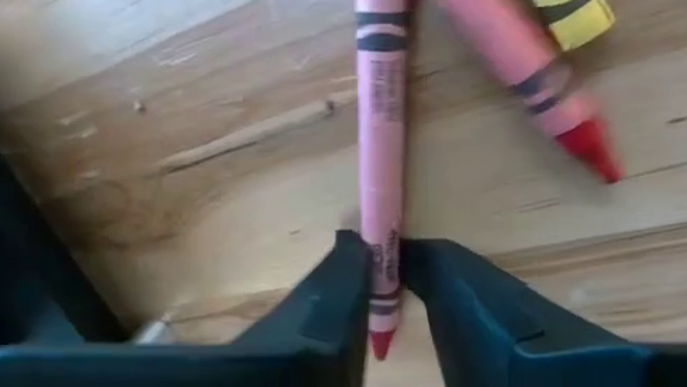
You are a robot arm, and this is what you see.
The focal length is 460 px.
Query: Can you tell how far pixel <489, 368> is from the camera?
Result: 6.8 centimeters.
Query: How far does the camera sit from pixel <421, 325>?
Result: 10.7 centimeters.
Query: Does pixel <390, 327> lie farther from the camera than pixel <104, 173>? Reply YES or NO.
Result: NO.
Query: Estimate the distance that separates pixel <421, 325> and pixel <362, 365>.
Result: 3.1 centimeters.
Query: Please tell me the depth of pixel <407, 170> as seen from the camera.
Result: 8.9 centimeters.
